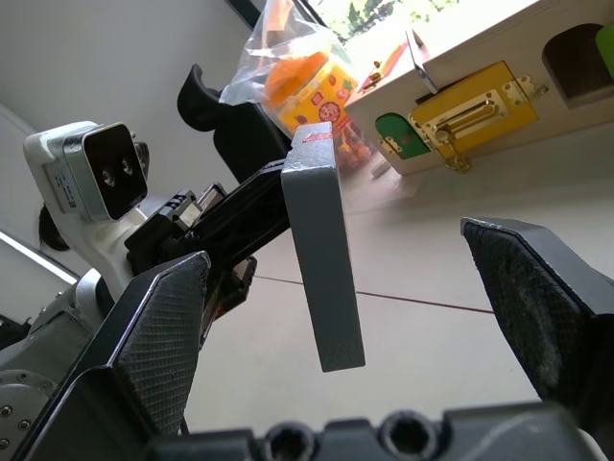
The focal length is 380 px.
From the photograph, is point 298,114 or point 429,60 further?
point 298,114

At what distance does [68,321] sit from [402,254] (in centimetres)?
30.3

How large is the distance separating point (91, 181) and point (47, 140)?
0.028 meters

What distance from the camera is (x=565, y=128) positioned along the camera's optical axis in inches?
14.00

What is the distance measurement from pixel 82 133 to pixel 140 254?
61 millimetres

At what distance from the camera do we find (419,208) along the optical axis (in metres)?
0.433

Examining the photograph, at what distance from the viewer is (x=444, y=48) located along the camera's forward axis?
36.0cm

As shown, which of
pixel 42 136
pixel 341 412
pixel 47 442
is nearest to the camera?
pixel 47 442

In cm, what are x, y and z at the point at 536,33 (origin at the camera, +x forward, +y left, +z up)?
(30.5, -19.0, 16.3)

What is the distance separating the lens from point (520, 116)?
14.46 inches

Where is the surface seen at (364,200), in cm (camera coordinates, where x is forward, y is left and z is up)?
(54.6, -8.2, 4.3)

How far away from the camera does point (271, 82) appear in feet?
2.132

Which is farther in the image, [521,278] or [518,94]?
[518,94]

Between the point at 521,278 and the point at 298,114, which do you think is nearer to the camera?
the point at 521,278

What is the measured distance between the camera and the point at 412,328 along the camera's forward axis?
322 millimetres

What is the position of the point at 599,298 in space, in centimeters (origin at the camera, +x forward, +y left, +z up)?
(6.0, -4.8, -1.1)

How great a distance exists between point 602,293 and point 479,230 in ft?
0.129

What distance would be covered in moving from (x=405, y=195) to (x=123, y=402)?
44.8cm

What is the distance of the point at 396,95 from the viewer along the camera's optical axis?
0.427 metres

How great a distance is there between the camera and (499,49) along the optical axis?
329mm

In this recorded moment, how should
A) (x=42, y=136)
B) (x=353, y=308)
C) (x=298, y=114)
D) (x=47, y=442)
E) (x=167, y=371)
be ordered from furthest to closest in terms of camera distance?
(x=298, y=114) > (x=42, y=136) > (x=353, y=308) > (x=167, y=371) > (x=47, y=442)

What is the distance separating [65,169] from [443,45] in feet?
1.158

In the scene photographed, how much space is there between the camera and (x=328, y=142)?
110 mm
